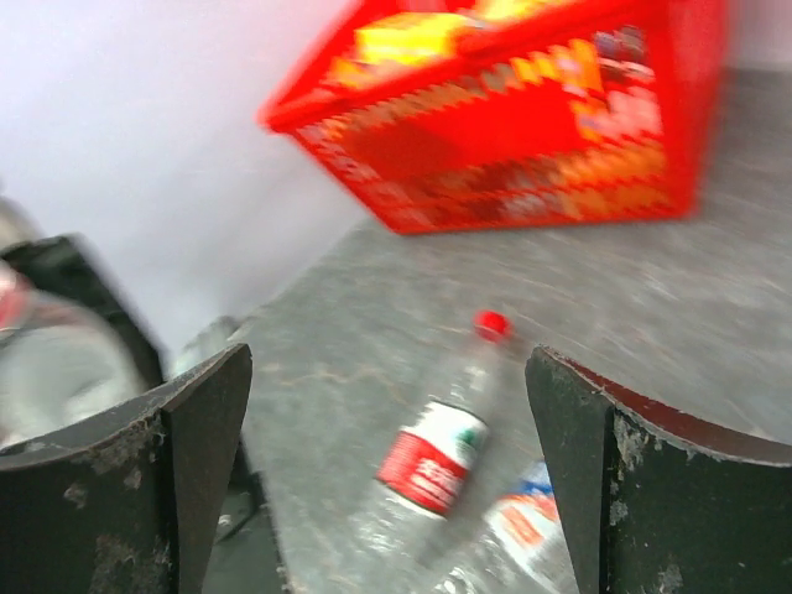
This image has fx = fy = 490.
If the red basket located at [564, 116] were picked up and set down at the bottle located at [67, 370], it would have traveled across the image to the left.
Shifting the red cap located at [493, 327] onto where the bottle located at [67, 370] is means going, along the camera's axes, 25 cm left, 1 cm down and 21 cm back.
the red basket located at [564, 116] is the destination; in depth from the camera, the bottle goes farther
The vertical direction in the picture that takes the red basket located at [564, 116] to the bottle is down.
